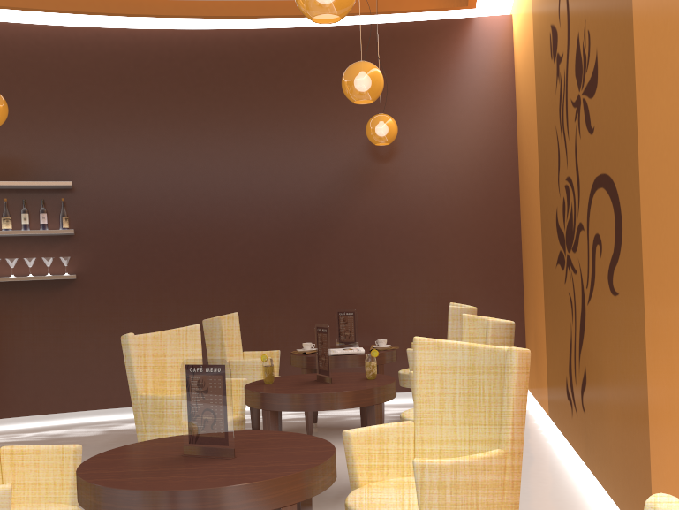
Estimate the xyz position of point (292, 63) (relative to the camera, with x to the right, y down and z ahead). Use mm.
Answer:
(-466, -1917, 7939)

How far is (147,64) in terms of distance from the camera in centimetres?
783

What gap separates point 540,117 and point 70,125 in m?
4.44

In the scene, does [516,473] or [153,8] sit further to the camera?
[153,8]

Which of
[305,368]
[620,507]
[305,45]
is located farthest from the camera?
[305,45]

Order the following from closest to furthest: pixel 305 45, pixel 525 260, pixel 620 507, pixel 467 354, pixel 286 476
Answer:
1. pixel 286 476
2. pixel 467 354
3. pixel 620 507
4. pixel 525 260
5. pixel 305 45

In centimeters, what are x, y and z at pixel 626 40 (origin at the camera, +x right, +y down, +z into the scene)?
(120, -90, 328)

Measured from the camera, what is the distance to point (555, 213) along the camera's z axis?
5409mm

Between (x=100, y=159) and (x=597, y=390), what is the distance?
539cm

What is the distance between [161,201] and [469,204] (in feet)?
10.0

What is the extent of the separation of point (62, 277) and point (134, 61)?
222 centimetres

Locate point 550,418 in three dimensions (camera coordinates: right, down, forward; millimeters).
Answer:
(1659, 1284, 6070)

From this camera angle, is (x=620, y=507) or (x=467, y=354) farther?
(x=620, y=507)

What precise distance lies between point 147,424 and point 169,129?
13.6 feet

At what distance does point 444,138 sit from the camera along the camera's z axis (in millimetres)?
7829

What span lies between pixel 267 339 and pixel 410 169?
2.23 m

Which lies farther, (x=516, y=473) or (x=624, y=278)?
(x=624, y=278)

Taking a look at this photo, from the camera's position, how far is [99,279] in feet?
25.1

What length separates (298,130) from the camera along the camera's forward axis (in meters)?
7.92

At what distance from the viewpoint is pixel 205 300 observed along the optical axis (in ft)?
25.7

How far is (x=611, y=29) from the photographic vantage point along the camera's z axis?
3.54m

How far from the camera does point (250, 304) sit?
7.86 metres

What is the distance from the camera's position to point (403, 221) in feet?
25.7
